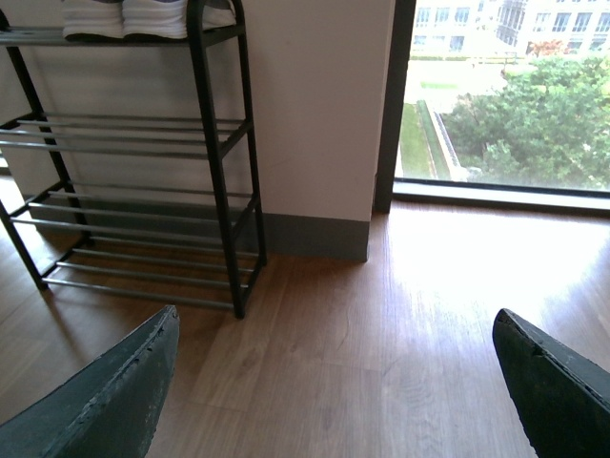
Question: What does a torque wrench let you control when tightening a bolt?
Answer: How much torque is applied

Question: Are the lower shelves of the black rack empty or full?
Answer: Empty

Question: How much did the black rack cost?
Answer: I can't tell its price from a photo.

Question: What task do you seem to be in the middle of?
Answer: Possibly moving shoes at a rack

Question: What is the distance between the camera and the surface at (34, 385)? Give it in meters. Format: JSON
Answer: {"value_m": 0.674}

